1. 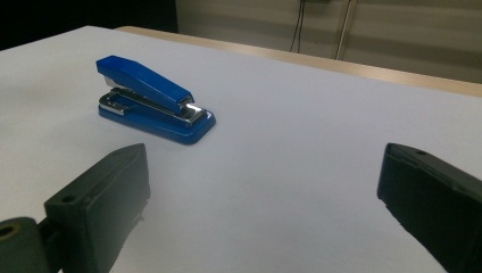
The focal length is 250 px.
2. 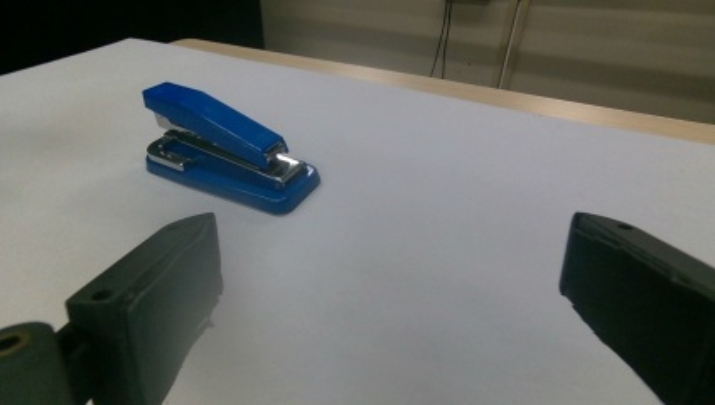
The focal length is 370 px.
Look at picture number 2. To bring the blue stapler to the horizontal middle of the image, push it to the right.
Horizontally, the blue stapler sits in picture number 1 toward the left.
